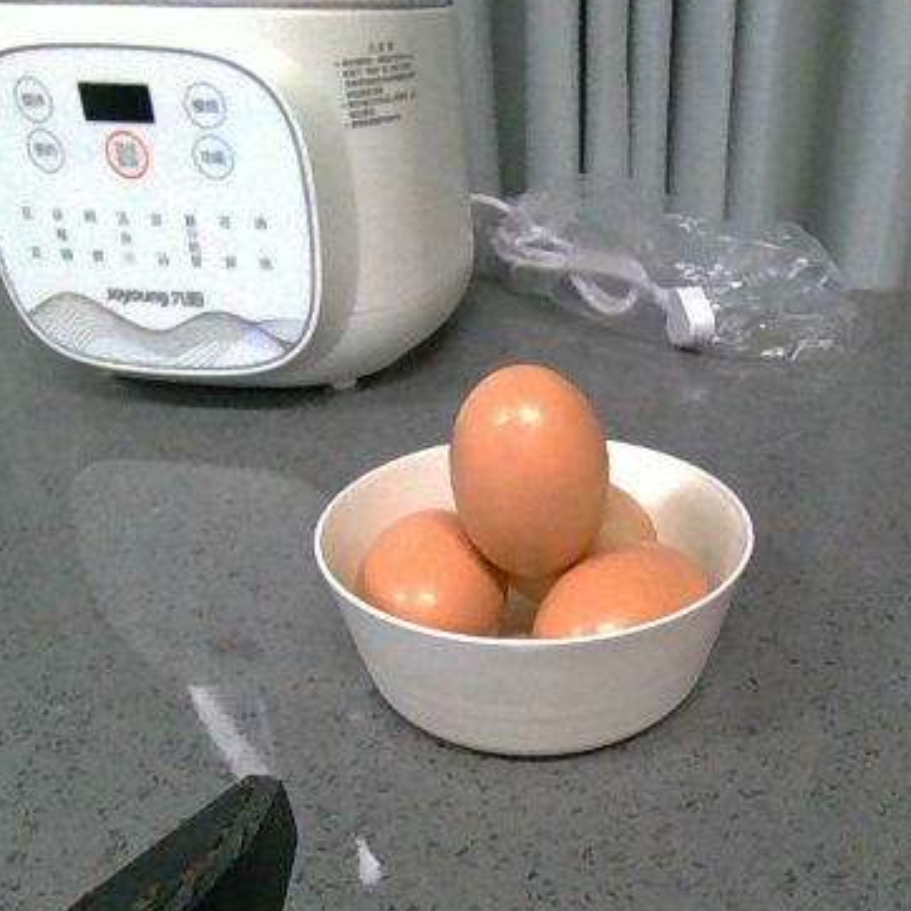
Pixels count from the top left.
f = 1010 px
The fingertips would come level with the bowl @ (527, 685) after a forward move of 11.9cm.
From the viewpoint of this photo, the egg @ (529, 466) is 25.2cm away.
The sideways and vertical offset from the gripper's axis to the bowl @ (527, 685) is 2.6cm left and 7.1cm down.
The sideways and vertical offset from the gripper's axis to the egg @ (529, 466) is 2.6cm left and 3.1cm down.
